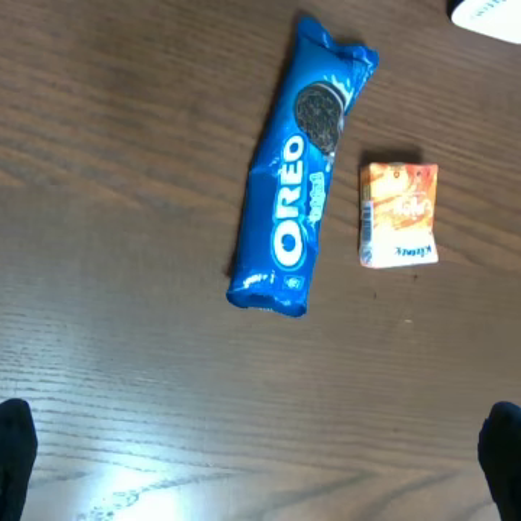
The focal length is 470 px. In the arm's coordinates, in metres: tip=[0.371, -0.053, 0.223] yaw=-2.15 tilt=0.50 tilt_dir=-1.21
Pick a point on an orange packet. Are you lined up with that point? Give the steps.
Orange packet: at (398, 183)
Where the gripper would land: (146, 291)
Offset right in the picture ≈ 0.171 m
Offset up in the picture ≈ 0.077 m
Picture right, in the arm's axes = (cos(yaw), sin(yaw)) = (cos(-2.15), sin(-2.15)) = (-0.547, -0.837)
Picture up, in the arm's axes = (-sin(yaw), cos(yaw)) = (0.837, -0.547)
Move = offset right · picture right + offset up · picture up = 0.171 · (-0.547, -0.837) + 0.077 · (0.837, -0.547) = (-0.029, -0.185) m
Goal = tip + move = (0.371, -0.053) + (-0.029, -0.185) = (0.342, -0.238) m
Length of the move = √((-0.029)² + (-0.185)²) = 0.187 m
Lined up (within 0.02 m)? 0.187 ≥ 0.02, so no
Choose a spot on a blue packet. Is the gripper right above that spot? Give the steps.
Blue packet: at (330, 71)
Where the gripper would land: (146, 291)
Offset right in the picture ≈ 0.116 m
Offset up in the picture ≈ 0.148 m
Picture right, in the arm's axes = (cos(yaw), sin(yaw)) = (cos(-2.15), sin(-2.15)) = (-0.547, -0.837)
Picture up, in the arm's axes = (-sin(yaw), cos(yaw)) = (0.837, -0.547)
Move = offset right · picture right + offset up · picture up = 0.116 · (-0.547, -0.837) + 0.148 · (0.837, -0.547) = (0.060, -0.178) m
Goal = tip + move = (0.371, -0.053) + (0.060, -0.178) = (0.431, -0.231) m
Length of the move = √(0.060² + (-0.178)²) = 0.188 m
Lined up (within 0.02 m)? 0.188 ≥ 0.02, so no
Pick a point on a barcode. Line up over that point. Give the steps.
Barcode: at (365, 204)
Where the gripper would land: (146, 291)
Offset right in the picture ≈ 0.151 m
Offset up in the picture ≈ 0.062 m
Picture right, in the arm's axes = (cos(yaw), sin(yaw)) = (cos(-2.15), sin(-2.15)) = (-0.547, -0.837)
Picture up, in the arm's axes = (-sin(yaw), cos(yaw)) = (0.837, -0.547)
Move = offset right · picture right + offset up · picture up = 0.151 · (-0.547, -0.837) + 0.062 · (0.837, -0.547) = (-0.031, -0.160) m
Goal = tip + move = (0.371, -0.053) + (-0.031, -0.160) = (0.340, -0.213) m
Length of the move = √((-0.031)² + (-0.160)²) = 0.163 m
Already lined up (within 0.02 m)? 0.163 ≥ 0.02, so no
